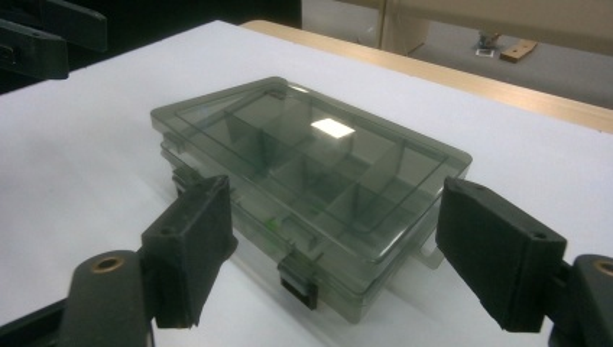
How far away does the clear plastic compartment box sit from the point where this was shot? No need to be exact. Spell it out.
Two hundred thirty-three millimetres

